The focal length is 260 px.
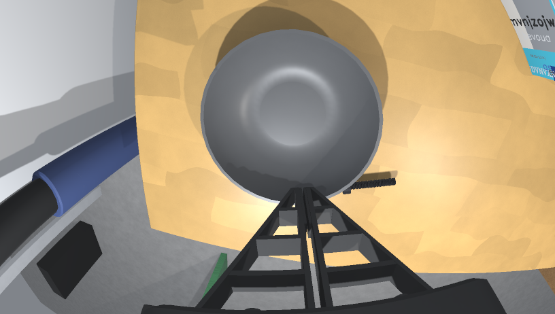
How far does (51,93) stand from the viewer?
40.2 centimetres

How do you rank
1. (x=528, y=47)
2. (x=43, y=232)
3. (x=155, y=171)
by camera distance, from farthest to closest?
(x=43, y=232) → (x=155, y=171) → (x=528, y=47)

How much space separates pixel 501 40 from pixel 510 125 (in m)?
0.094

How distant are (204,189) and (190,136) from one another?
0.062m

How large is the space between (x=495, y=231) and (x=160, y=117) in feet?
1.452

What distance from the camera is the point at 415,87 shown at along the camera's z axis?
21.2cm

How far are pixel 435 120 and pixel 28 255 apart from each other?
64.16 inches

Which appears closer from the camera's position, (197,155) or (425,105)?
(425,105)

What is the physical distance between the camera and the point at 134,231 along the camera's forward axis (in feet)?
5.154

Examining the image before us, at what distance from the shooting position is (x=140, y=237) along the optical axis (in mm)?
1585

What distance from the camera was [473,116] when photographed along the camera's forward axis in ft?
0.694

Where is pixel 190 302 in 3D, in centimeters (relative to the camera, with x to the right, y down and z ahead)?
(-70.5, 118.1, 183.0)

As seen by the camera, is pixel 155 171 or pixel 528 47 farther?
pixel 155 171

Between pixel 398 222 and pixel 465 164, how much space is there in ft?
0.330

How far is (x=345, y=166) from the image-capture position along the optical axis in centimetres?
22.7

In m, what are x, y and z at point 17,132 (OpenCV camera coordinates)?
(-0.496, -0.049, 0.327)

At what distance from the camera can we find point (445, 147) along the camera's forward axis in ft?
0.753

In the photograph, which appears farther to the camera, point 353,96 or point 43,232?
point 43,232

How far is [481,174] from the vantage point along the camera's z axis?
23.4 cm

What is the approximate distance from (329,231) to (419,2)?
254 millimetres

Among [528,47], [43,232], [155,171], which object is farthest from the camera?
[43,232]

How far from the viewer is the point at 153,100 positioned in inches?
9.87

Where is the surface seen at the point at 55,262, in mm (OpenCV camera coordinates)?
(-1510, 707, 1230)
